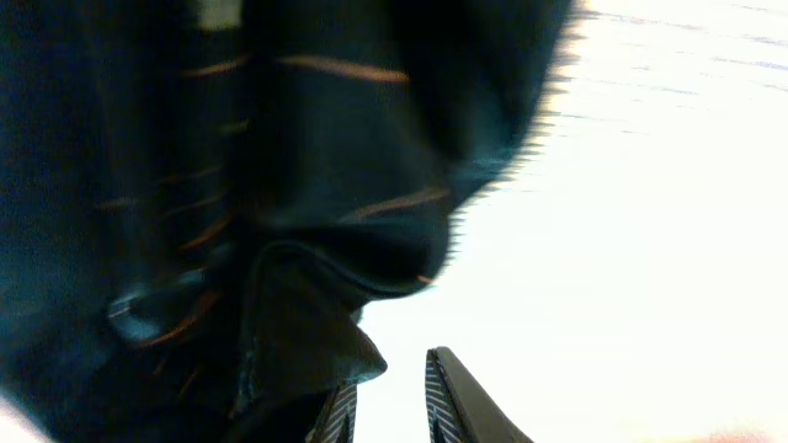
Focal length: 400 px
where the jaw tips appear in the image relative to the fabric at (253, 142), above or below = below
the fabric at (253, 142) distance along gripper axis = 2.1 cm
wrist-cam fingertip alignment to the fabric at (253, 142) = left 3.2 cm, up 4.9 cm
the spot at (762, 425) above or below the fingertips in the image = below
